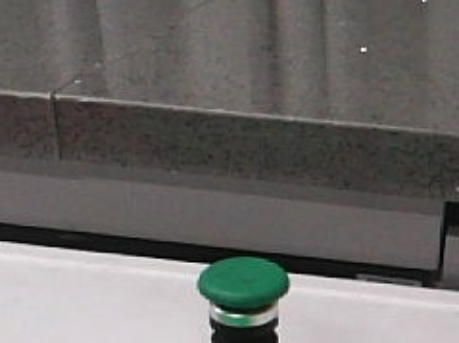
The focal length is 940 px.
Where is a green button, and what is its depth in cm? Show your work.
Location: (244, 284)
Edges: (198, 283), (289, 283)
Apparent size = 289 − 198 = 91 px
True size ≈ 3.7 cm
Depth = focal length × true size / apparent size = 940 × 3.7 / 91 = 38.2 cm
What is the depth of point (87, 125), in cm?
53.5
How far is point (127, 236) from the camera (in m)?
0.582
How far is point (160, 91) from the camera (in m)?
0.551
